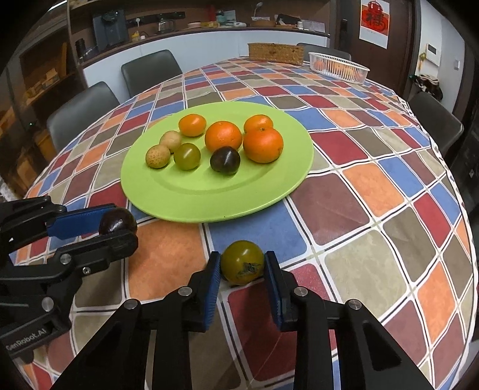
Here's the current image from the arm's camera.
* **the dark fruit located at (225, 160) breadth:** 2.8 cm
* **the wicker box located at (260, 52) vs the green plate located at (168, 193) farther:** the wicker box
